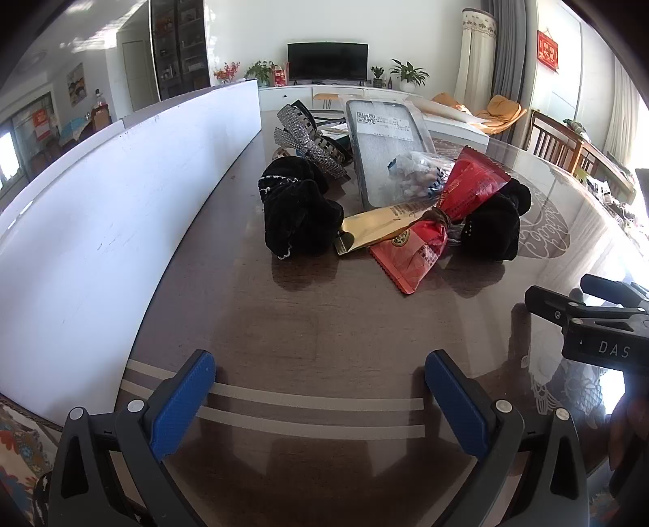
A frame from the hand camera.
1. How far from the camera would you say the point at <360, 335> is?
12.4 cm
2. Estimate the distance between the camera and the point at <210, 445>.
8.6 cm
3. How long would a straight line from the point at <210, 445> to the point at <342, 261> be?
12.9 cm
4. So how far away from us is the point at <175, 170> in this picture?
15.2 cm
